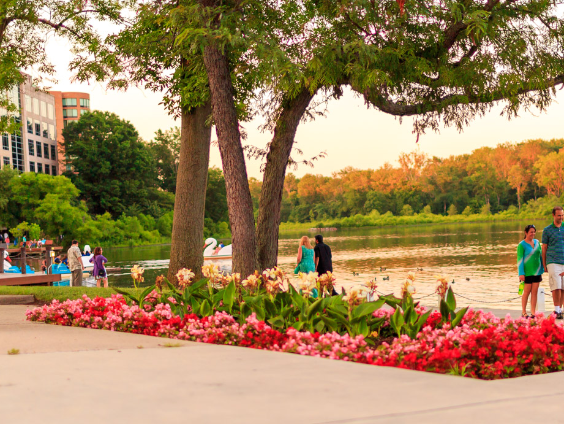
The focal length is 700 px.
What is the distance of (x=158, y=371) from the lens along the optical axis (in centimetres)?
522

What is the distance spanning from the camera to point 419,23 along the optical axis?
13324 mm

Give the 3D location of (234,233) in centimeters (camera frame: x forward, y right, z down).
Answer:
(1202, -81, 37)

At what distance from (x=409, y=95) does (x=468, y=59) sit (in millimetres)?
1300

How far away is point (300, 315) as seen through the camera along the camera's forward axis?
7.58m

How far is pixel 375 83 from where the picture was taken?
1241 cm

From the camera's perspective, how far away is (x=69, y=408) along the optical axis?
4.00 metres

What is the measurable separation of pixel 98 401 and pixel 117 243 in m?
75.7

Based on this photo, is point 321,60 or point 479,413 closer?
point 479,413

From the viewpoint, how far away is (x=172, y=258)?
52.4 ft

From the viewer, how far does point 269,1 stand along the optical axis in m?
14.2

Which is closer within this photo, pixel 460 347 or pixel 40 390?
pixel 40 390

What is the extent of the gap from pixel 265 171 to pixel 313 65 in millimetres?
2802

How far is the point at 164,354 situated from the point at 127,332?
2592 millimetres

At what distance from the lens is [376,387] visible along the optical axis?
475 cm

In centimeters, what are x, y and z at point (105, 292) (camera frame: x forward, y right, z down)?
(1458, -374, 169)

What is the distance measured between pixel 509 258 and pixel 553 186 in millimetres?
5089

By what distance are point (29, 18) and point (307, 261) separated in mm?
9916

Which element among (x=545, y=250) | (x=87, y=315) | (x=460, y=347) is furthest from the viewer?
(x=545, y=250)

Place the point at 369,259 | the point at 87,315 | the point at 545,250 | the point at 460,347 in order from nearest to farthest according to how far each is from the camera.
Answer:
the point at 460,347 → the point at 87,315 → the point at 545,250 → the point at 369,259

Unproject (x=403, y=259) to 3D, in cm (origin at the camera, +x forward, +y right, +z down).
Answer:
(4454, 762, 299)

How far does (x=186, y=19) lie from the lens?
40.8ft

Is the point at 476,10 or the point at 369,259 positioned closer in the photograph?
the point at 476,10
